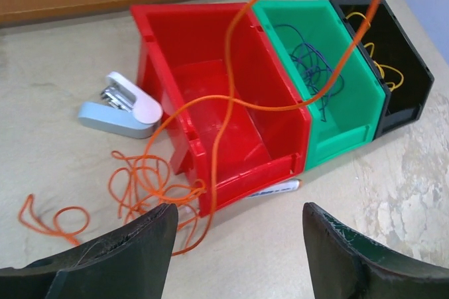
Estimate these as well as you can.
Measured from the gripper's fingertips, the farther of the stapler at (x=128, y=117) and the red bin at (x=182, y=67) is the red bin.
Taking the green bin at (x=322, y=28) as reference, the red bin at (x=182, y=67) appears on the left side in the photo.
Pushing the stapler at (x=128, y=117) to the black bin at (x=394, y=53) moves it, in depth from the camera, farther
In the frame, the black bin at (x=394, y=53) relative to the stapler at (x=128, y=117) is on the right.
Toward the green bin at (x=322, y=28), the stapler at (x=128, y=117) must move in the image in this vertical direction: up.
